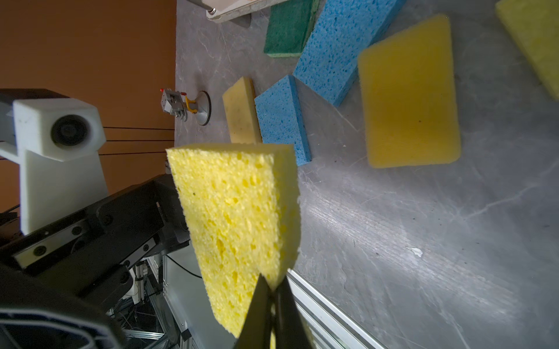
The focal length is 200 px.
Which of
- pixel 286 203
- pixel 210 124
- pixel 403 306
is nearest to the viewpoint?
pixel 286 203

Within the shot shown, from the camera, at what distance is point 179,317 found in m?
0.744

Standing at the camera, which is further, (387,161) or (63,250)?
(387,161)

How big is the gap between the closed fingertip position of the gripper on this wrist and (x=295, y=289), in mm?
271

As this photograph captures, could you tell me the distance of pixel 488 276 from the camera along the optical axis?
16.8cm

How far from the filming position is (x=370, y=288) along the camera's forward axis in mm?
238

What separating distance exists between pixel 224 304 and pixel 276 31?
302 mm

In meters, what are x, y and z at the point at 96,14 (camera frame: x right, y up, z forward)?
(-0.419, 0.345, 0.465)

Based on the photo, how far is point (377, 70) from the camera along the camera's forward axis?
0.617 feet

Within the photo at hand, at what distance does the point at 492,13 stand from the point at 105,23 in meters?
0.702

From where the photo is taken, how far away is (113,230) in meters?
0.157

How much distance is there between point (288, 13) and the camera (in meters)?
0.258

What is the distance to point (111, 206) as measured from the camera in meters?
0.155

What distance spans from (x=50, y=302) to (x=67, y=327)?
1.3cm

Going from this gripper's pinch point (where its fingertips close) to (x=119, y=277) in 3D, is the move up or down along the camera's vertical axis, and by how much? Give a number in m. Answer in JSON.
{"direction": "down", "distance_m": 0.029}

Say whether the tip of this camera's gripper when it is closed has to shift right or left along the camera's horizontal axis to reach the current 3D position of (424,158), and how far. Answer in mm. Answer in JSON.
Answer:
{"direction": "right", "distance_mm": 133}

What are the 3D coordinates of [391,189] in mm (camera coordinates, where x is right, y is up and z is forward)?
(128, -21, 212)

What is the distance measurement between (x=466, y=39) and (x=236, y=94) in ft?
0.952

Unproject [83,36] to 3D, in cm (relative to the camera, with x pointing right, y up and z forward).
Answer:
(-44.7, 29.4, 46.3)

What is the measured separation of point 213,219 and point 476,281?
0.765ft

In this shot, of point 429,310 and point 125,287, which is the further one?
point 429,310

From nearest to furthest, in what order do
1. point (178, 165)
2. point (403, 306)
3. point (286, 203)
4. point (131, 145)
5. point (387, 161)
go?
point (286, 203) < point (178, 165) < point (387, 161) < point (403, 306) < point (131, 145)

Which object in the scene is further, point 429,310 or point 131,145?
point 131,145

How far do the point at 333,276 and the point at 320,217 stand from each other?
78mm

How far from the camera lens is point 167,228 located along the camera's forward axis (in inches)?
7.88

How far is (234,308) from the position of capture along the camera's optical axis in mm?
114

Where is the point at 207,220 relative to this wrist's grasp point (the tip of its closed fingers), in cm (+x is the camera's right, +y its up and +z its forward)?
(-3.4, 2.5, 1.0)
